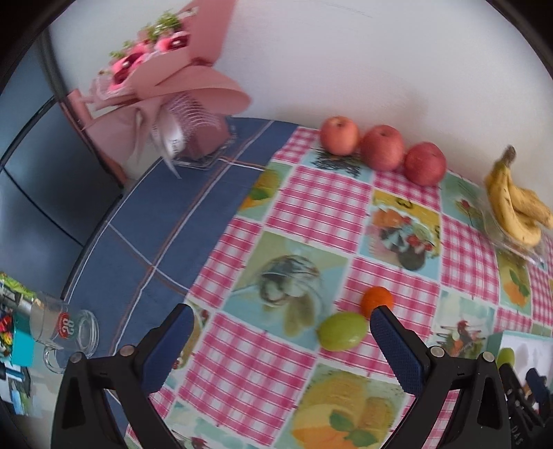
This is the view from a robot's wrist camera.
Question: The smaller green fruit near <342, 331> — depth? Measure in centimetres.
Answer: about 17.5 cm

Question: ok so the tangerine near <377, 299> and the spot at pixel <394, 331>, which one is further away from the camera in this shot
Answer: the tangerine near <377, 299>

Question: How far away does the spot at pixel <177, 331> sit from the point where this was shot? Measure in centimetres.
Answer: about 8.4 cm

Question: What distance is the spot at pixel <341, 165> from the camera at? Measure in centimetres.
Answer: about 31.9 cm

Question: Compare the depth of the spot at pixel <259, 276> and the spot at pixel <309, 342>; which is closer to the camera?
Answer: the spot at pixel <309, 342>

Question: the camera and the spot at pixel <377, 348> less than 8 cm apart?
Answer: no

Question: How far is the spot at pixel <198, 197> from where the picture was taken? Measure in centimetres.
Answer: about 32.2 cm

